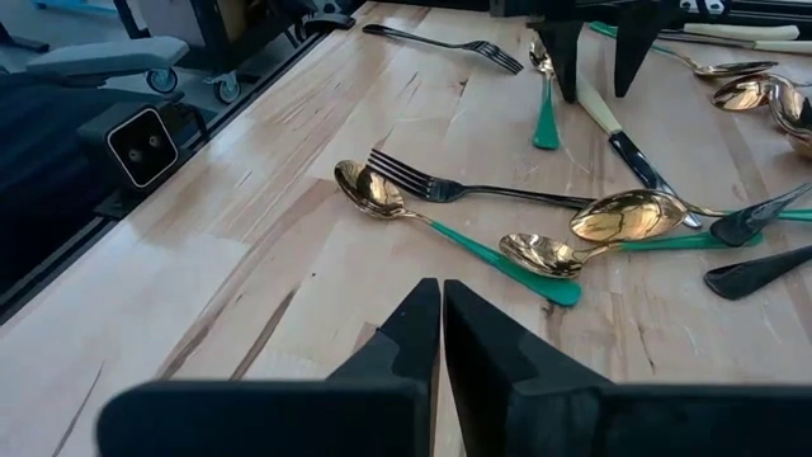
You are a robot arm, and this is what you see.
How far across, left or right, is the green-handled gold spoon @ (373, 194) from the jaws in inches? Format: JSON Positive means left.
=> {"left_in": 1.2}
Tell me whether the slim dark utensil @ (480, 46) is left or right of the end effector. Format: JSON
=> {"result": "right"}
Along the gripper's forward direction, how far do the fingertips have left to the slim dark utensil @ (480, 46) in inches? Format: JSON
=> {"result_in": 15.4}
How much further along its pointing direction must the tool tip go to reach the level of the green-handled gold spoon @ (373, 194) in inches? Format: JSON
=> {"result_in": 6.6}
